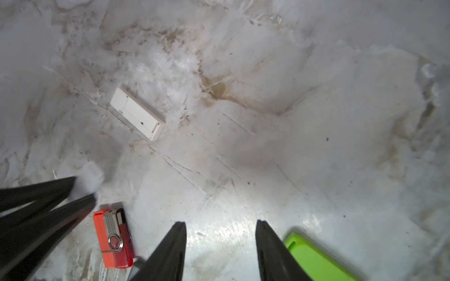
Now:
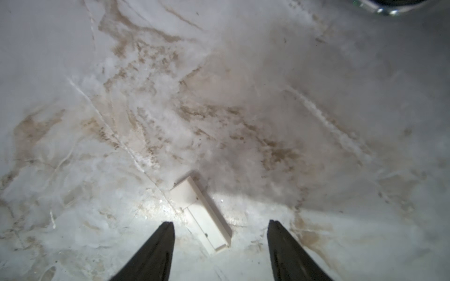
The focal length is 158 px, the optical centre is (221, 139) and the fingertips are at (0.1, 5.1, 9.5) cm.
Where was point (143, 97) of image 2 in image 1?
[83, 51]
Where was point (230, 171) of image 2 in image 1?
[146, 69]
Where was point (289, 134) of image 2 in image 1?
[172, 18]
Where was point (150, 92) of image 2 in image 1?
[86, 45]
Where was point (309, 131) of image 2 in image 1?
[184, 7]
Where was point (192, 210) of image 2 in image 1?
[127, 108]
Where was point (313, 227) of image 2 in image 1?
[217, 79]
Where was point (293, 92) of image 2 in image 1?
out of view
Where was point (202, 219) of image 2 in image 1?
[135, 111]
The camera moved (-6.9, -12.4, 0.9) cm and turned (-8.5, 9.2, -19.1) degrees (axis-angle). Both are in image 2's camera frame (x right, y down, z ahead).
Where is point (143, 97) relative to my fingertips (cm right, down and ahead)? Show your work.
Match in image 1: (83, 51)
Lens distortion: small
Corrected for the turn = (83, 51) rotated by (8.5, -9.2, 19.1) degrees = (62, -63)
Disparity in y = -63 − 97 = -160 px
Pixels from centre = -63 − 139 = -202 px
Depth = (focal length × move down − pixels from centre × move ahead) ÷ disparity = (158 × (-12.4) − (-202) × 0.9) ÷ (-160) = (-1959.2 − (-181.8)) ÷ (-160) = -1777.4 ÷ (-160) = 11.1 cm
Right of the camera ≈ -5.5 cm
Down from the camera ≈ -2.8 cm
From the fingertips = (right, down, depth) − fingertips = (-5.5, -2.8, 11.1) − (0.1, 5.1, 9.5) = (-5.6, -7.9, 1.6) cm
If I closed now, would that point be between the fingertips? no
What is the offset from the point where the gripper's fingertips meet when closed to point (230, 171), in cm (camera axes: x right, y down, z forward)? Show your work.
Match in image 1: (146, 69)
Lens distortion: small
Corrected for the turn = (146, 69) rotated by (8.5, -9.2, 19.1) degrees = (141, 1)
Disparity in y = 1 − 171 = -170 px
Pixels from centre = 1 − 139 = -138 px
Depth = (focal length × move down − pixels from centre × move ahead) ÷ disparity = (158 × (-12.4) − (-138) × 0.9) ÷ (-170) = (-1959.2 − (-124.2)) ÷ (-170) = -1835 ÷ (-170) = 10.8 cm
Right of the camera ≈ 0.6 cm
Down from the camera ≈ 2.0 cm
From the fingertips = (right, down, depth) − fingertips = (0.6, 2.0, 10.8) − (0.1, 5.1, 9.5) = (0.5, -3.1, 1.3) cm
If I closed now, would that point be between the fingertips? no
